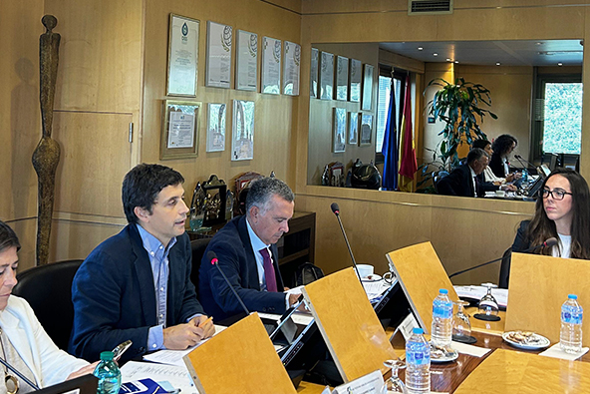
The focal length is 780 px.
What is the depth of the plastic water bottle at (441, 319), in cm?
261.7
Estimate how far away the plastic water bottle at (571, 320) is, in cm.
268.9
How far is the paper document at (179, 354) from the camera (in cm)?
238.1
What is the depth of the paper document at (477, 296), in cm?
345.5
